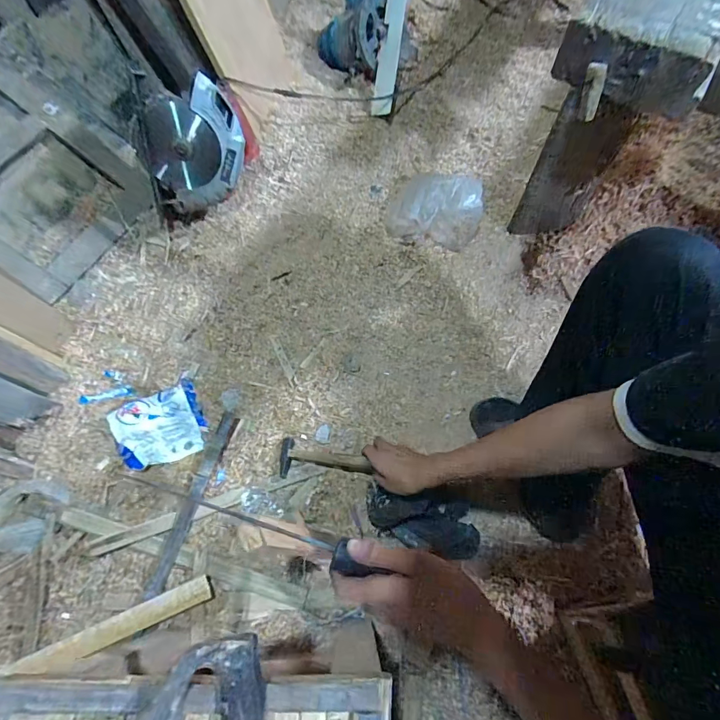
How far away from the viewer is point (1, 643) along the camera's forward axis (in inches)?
27.49

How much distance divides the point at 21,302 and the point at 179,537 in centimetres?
53.5

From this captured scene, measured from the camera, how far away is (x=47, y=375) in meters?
0.84

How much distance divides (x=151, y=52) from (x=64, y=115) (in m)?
0.24

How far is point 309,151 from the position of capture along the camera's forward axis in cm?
101.9

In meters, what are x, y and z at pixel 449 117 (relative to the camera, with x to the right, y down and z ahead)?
(0.241, -0.645, 1.122)

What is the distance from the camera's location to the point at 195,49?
94.8 centimetres

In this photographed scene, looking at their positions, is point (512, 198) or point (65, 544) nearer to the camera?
point (65, 544)

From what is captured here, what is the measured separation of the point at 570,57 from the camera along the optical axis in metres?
0.39

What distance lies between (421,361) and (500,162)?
58.5 centimetres

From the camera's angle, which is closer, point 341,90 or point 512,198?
point 512,198

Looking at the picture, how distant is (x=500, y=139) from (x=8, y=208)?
114.1cm

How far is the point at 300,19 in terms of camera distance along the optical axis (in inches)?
50.86

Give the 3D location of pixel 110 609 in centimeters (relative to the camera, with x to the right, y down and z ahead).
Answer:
(-41.1, 41.3, 69.8)

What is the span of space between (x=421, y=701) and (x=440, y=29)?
1615 mm

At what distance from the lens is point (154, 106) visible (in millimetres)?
803

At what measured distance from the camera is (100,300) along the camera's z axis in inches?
36.21

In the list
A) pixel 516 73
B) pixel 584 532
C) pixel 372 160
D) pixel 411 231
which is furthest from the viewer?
pixel 516 73

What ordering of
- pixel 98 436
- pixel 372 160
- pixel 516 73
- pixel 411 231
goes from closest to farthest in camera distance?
pixel 98 436, pixel 411 231, pixel 372 160, pixel 516 73

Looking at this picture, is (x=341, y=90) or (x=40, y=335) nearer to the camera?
(x=40, y=335)

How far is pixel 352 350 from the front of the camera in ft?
2.75

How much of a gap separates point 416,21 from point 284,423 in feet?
3.94

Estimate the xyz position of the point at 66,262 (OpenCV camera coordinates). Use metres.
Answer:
(-0.621, -0.206, 0.920)
